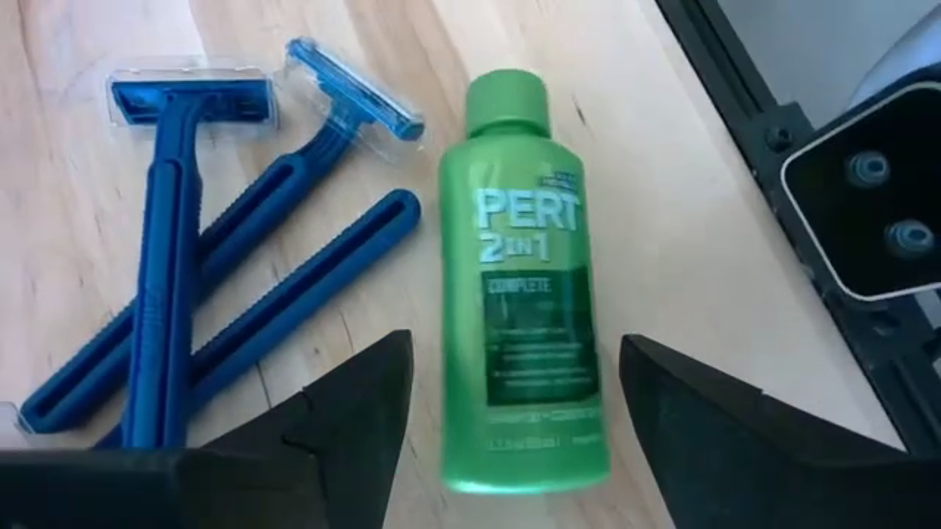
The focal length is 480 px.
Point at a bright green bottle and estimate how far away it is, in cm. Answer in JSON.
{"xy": [525, 279], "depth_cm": 10.1}
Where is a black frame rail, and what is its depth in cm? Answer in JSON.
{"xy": [765, 132], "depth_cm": 14.3}
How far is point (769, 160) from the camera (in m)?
0.139
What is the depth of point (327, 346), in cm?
12.1
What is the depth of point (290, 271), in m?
0.124
